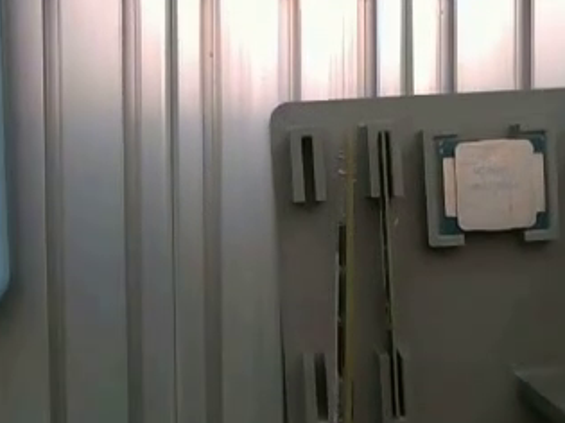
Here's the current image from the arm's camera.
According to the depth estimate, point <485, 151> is 0.338 m from the camera.
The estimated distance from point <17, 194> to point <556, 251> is 0.273 m.
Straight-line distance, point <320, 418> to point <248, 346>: 0.051 m.
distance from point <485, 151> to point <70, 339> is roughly 0.226 m
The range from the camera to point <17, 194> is 0.357 m.
